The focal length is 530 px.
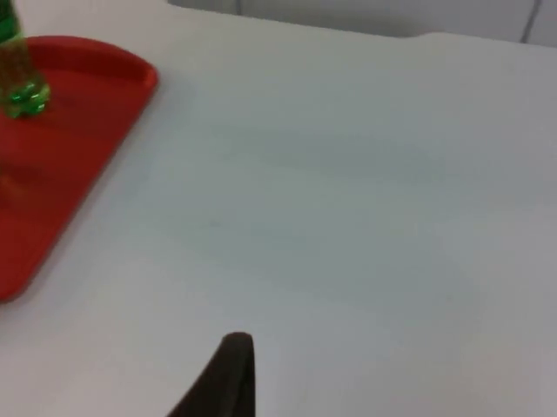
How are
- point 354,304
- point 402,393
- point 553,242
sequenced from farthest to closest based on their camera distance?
point 553,242 > point 354,304 > point 402,393

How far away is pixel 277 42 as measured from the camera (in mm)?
716

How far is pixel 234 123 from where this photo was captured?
60.8cm

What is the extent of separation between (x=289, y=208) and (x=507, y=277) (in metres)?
0.206

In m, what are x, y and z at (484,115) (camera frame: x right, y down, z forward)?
(0.233, -0.122, 0.603)

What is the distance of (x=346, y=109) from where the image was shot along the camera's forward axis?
61.8 cm

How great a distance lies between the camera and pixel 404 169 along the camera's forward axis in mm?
552

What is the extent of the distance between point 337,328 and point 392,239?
109 millimetres

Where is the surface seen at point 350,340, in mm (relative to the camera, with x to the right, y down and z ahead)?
(59, 94, 428)

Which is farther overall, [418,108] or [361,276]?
[418,108]

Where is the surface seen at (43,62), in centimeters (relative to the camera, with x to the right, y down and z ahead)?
(-30.0, -20.8, 68.6)

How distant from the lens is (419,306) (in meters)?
0.447

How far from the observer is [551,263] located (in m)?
0.471

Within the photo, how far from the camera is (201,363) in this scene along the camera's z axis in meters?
0.419

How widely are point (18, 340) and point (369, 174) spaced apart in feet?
1.174

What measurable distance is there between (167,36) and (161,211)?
322 mm

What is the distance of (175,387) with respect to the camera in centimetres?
40.7

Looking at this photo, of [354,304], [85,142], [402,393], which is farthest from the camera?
[85,142]

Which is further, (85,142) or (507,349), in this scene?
(85,142)

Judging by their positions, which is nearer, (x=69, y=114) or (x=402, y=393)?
(x=402, y=393)

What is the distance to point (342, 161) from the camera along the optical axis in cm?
56.3

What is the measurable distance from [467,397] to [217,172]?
0.319 meters

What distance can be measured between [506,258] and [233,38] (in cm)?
46.1
